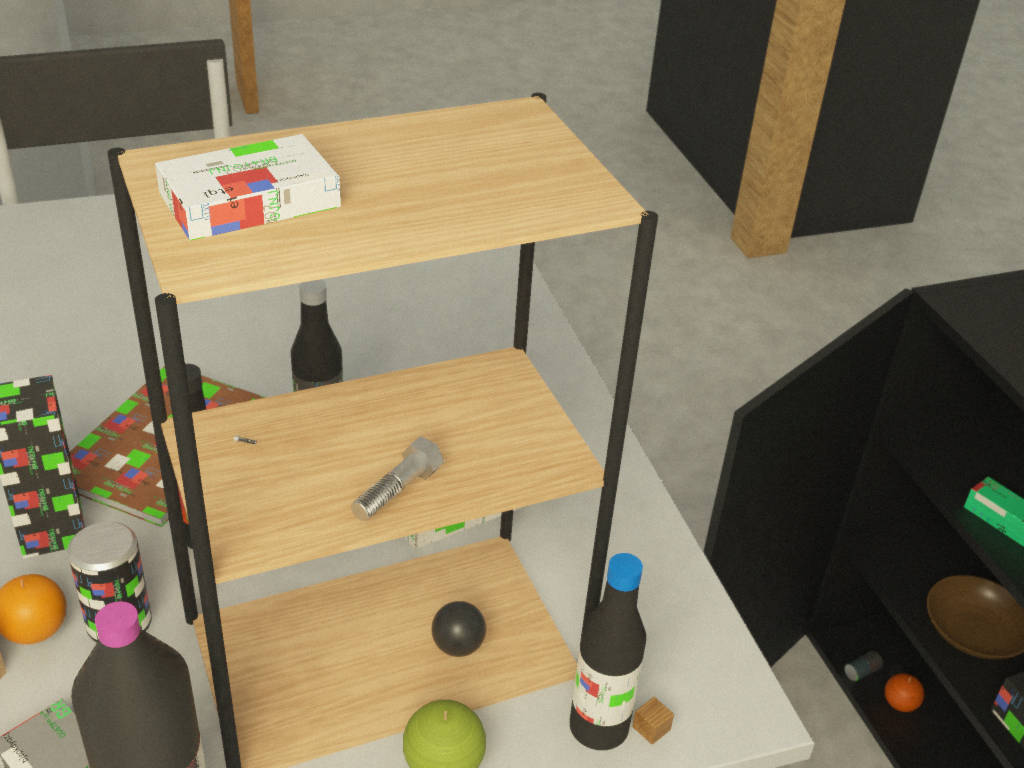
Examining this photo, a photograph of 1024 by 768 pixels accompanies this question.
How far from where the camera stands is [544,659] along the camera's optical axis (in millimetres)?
1270

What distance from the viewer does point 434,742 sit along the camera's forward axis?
43.84 inches

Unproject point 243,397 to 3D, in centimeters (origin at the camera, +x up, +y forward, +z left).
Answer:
(-1.7, 155.8, 34.1)

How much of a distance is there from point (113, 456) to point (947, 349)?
1224 millimetres

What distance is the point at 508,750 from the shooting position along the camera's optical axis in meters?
1.189

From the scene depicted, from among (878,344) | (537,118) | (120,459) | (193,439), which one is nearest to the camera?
(193,439)

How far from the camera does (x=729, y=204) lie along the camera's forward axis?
3.454m

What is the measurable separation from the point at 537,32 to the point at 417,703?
11.549 ft

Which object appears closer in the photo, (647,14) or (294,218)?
(294,218)

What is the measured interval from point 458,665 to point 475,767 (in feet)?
0.471

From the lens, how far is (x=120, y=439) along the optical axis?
148.3 cm

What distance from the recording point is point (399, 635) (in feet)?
4.213

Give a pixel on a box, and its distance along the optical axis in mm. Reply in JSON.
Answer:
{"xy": [247, 186], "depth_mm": 866}

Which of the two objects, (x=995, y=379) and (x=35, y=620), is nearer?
(x=35, y=620)

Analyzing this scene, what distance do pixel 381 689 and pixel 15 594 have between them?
0.377 metres

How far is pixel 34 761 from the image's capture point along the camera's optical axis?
111.8 cm

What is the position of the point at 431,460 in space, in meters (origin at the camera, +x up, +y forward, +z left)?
(-0.066, 1.061, 0.070)

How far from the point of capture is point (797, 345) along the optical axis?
297.4 centimetres
